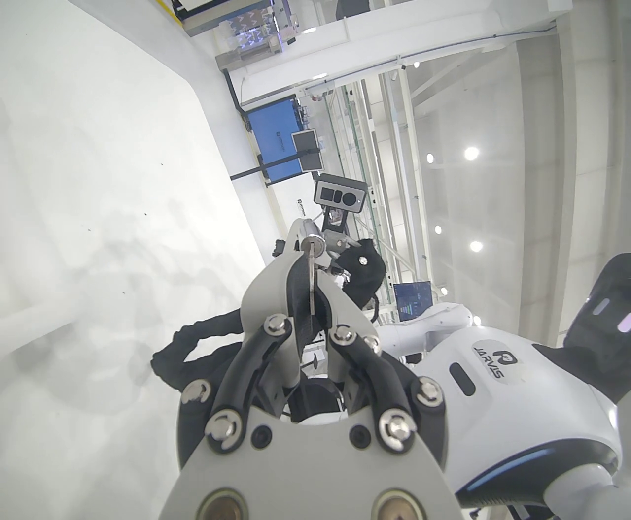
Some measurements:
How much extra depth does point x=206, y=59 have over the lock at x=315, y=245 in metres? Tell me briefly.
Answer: About 2.88 m.
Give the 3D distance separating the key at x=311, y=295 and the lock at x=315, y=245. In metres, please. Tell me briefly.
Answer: roughly 0.03 m
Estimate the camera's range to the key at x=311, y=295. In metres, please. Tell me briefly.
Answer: Somewhere near 0.13 m.
